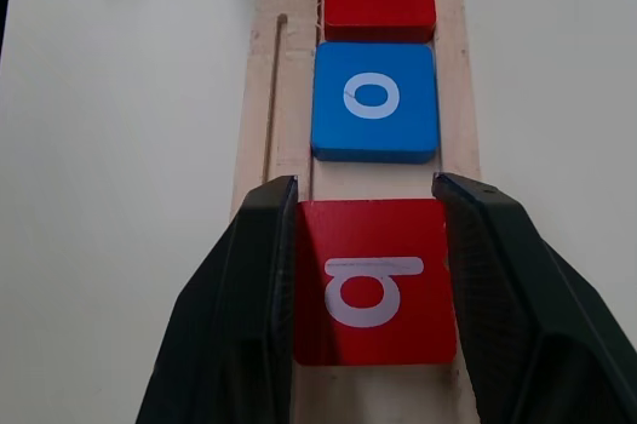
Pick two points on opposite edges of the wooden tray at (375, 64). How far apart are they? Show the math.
Real size ≈ 6.1 cm
Endpoints: (246, 74), (468, 57)
Size in pixels = √((468 − 246)² + (74 − 57)²) = 223 px
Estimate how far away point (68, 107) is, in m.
0.142
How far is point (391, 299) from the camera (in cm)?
9.4
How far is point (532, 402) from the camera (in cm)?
6.3
